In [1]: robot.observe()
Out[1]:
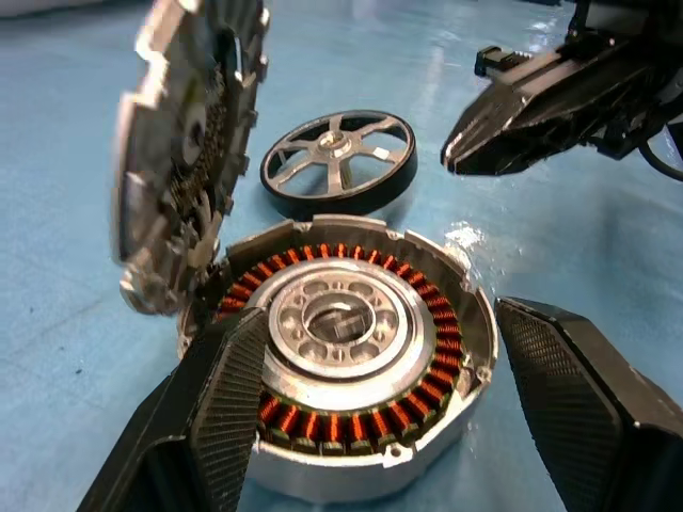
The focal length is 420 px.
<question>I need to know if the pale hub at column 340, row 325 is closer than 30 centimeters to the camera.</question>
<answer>Yes</answer>
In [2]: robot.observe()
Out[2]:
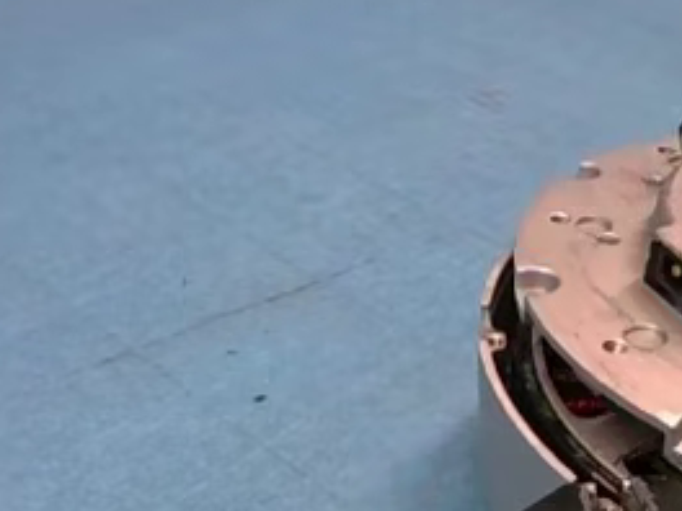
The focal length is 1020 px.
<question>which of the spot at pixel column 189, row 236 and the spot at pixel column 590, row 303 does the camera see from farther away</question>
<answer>The spot at pixel column 189, row 236</answer>
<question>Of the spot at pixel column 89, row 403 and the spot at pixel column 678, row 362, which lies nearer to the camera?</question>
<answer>The spot at pixel column 678, row 362</answer>
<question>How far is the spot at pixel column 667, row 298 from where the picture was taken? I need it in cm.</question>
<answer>Approximately 12.2 centimeters</answer>
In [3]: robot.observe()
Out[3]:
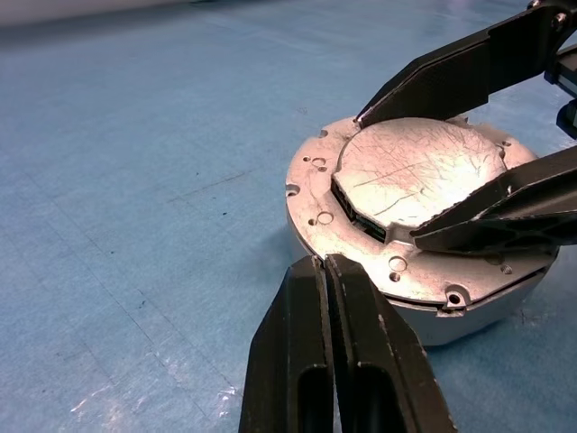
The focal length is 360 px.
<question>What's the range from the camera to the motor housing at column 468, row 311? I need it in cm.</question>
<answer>Approximately 10.2 centimeters</answer>
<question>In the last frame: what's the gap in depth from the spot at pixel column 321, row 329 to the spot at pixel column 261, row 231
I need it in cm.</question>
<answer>Approximately 10.0 centimeters</answer>
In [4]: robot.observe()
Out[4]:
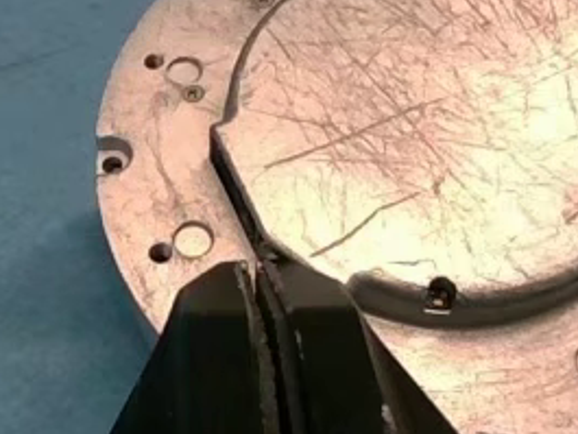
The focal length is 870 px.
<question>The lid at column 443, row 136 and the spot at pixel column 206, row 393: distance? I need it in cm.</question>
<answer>Approximately 6.2 centimeters</answer>
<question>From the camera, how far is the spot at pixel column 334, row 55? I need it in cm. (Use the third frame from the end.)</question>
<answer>Approximately 29.8 centimeters</answer>
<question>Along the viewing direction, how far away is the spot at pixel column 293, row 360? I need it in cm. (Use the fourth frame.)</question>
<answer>Approximately 8.0 centimeters</answer>
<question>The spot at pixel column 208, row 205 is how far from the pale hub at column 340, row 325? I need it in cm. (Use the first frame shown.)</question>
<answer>Approximately 5.5 centimeters</answer>
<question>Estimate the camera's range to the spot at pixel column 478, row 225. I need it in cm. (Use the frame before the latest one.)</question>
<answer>Approximately 10.0 centimeters</answer>
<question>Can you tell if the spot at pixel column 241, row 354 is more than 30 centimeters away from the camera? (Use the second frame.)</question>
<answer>No</answer>
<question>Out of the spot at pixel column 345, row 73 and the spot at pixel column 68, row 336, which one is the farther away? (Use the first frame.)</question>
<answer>The spot at pixel column 345, row 73</answer>
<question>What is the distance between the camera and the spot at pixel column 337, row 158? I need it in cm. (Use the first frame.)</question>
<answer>Approximately 21.4 centimeters</answer>
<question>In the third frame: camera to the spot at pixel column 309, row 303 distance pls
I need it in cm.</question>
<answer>Approximately 7.4 centimeters</answer>
